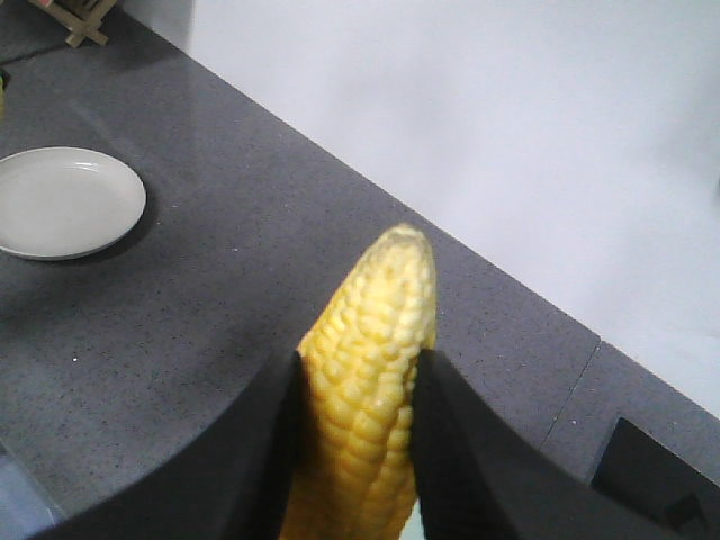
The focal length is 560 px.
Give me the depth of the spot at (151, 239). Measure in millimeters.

The spot at (151, 239) sits about 708 millimeters away.

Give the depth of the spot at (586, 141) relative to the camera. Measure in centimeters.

Roughly 66.1 centimeters from the viewpoint.

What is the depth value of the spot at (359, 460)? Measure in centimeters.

It's roughly 11.0 centimeters from the lens.

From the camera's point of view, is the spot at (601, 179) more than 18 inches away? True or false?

True.

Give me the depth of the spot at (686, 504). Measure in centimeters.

About 56.8 centimeters.

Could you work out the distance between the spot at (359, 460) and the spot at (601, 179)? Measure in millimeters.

They're about 642 millimeters apart.

